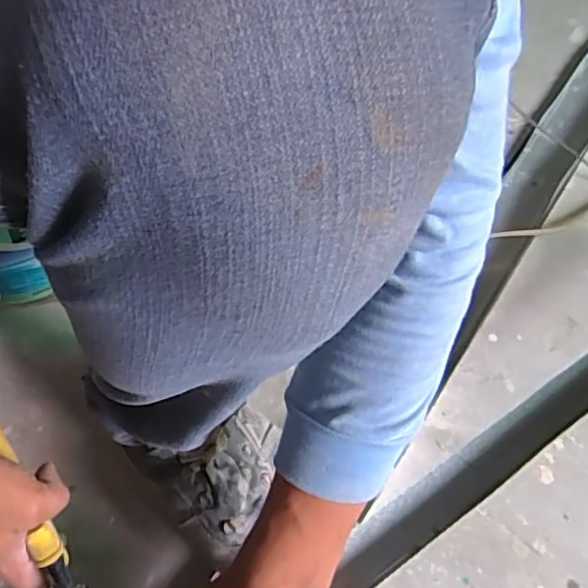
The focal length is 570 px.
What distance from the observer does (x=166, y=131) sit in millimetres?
117

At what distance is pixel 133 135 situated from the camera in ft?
0.39

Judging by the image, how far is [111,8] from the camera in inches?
4.24

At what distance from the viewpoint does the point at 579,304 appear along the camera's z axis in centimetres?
76.0

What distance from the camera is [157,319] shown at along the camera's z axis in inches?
7.08

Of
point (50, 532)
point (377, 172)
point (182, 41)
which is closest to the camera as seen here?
point (182, 41)

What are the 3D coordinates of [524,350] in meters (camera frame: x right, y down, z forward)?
(0.249, 0.063, 0.708)

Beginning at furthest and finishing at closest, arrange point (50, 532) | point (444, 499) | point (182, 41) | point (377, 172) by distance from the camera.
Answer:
point (444, 499), point (50, 532), point (377, 172), point (182, 41)

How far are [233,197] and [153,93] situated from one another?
0.03 meters

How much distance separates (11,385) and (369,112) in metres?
0.57

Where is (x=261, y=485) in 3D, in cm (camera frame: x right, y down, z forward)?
(-3.3, 16.1, 48.3)

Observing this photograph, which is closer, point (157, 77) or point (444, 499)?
point (157, 77)

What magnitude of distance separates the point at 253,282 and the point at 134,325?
0.197ft

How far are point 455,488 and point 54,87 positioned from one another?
18.56 inches

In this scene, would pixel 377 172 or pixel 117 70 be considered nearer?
pixel 117 70

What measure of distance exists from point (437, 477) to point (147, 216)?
431 mm

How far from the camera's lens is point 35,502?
1.169 ft

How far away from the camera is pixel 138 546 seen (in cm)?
50.5

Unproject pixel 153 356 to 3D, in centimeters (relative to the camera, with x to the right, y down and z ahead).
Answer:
(-5.5, 2.3, 21.0)

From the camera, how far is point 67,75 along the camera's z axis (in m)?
0.11

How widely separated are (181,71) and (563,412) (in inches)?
19.95

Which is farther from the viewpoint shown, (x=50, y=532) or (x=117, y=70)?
(x=50, y=532)

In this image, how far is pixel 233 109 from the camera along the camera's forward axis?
11.6 cm
